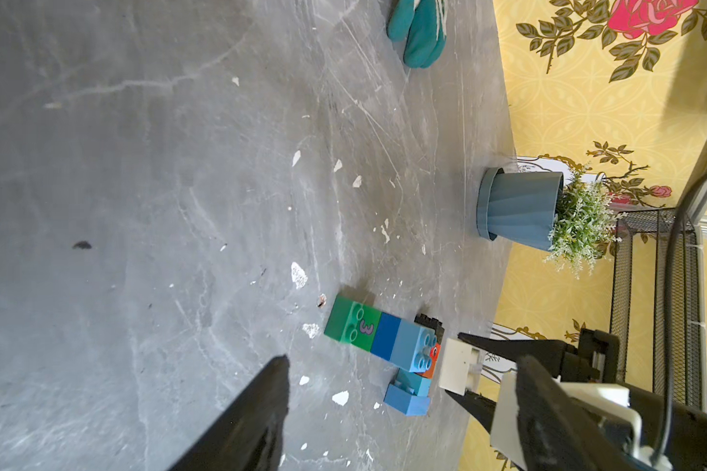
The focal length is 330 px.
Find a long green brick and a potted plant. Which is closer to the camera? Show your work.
Long green brick: pixel (351, 326), depth ≈ 26.8 cm
Potted plant: pixel (555, 217), depth ≈ 53.5 cm
Depths: 26.8 < 53.5
Closer: long green brick
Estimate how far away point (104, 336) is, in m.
0.145
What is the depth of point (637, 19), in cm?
52.2
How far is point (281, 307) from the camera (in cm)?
23.0
